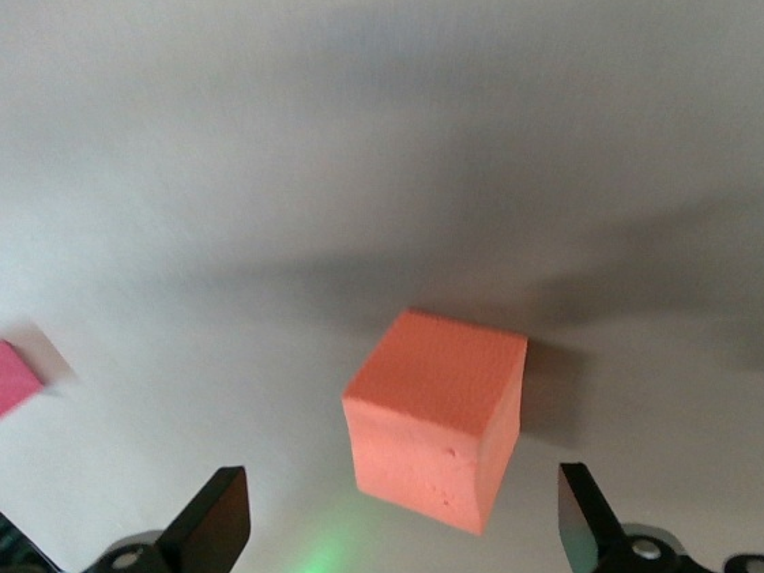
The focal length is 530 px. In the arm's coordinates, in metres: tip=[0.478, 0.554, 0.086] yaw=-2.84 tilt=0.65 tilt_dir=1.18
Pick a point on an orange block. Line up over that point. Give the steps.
Orange block: at (436, 417)
Going straight down, the gripper lands at: (502, 310)
Gap right in the image ≈ -0.004 m
Gap up in the image ≈ -0.008 m
Image right, in the arm's axes = (cos(yaw), sin(yaw)) = (cos(-2.84), sin(-2.84)) = (-0.955, -0.297)
Image up, in the arm's axes = (-sin(yaw), cos(yaw)) = (0.297, -0.955)
Move = gap right · image right + gap up · image up = -0.004 · (-0.955, -0.297) + (-0.008) · (0.297, -0.955) = (0.001, 0.009) m
Target = tip + move = (0.478, 0.554) + (0.001, 0.009) = (0.479, 0.563) m
Distance to move = √(0.001² + 0.009²) = 0.009 m
Lined up to begin with (within 0.02 m)? 0.009 < 0.02, so yes
